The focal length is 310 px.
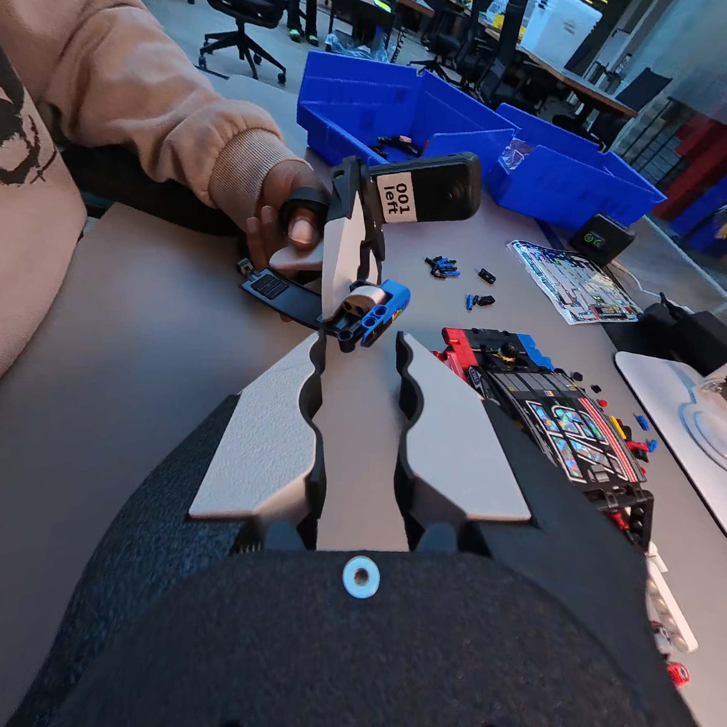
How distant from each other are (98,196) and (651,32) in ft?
22.134

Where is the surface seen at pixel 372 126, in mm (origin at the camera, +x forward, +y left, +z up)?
(529, -15, 411)

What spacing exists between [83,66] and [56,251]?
0.162 m

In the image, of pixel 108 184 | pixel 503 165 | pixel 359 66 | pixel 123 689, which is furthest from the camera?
pixel 503 165

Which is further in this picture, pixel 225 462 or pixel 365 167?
pixel 365 167

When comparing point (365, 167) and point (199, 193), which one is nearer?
point (365, 167)

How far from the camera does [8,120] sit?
0.591ft

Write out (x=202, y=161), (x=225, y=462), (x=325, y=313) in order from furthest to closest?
(x=202, y=161) > (x=325, y=313) > (x=225, y=462)

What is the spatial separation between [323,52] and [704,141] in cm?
539.9

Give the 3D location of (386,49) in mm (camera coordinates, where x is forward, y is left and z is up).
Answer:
(1940, -143, 1998)

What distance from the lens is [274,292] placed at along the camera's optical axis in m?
0.176

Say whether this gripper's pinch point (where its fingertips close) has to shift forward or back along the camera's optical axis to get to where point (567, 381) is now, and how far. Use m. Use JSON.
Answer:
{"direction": "forward", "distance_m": 0.070}

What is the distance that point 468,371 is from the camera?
22.2 centimetres

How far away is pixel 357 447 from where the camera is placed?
0.213m

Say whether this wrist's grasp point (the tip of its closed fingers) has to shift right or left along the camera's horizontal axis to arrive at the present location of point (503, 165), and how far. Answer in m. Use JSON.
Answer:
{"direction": "right", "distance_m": 0.245}

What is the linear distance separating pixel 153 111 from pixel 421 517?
363 millimetres

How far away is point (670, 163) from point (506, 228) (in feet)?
17.213

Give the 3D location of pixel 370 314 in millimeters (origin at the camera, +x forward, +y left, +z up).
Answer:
(138, -3, 22)

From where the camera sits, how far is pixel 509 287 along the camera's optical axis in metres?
0.402

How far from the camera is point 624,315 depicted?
450 mm

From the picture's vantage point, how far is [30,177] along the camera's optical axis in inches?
7.83

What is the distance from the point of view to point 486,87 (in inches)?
110.70

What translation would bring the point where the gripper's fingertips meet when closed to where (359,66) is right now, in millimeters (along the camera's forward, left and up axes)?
(291, 5, 417)

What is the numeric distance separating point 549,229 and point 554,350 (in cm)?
34.6

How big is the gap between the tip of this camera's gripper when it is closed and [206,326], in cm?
14.4

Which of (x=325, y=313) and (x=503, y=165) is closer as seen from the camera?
(x=325, y=313)

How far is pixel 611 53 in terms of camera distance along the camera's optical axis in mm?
4370
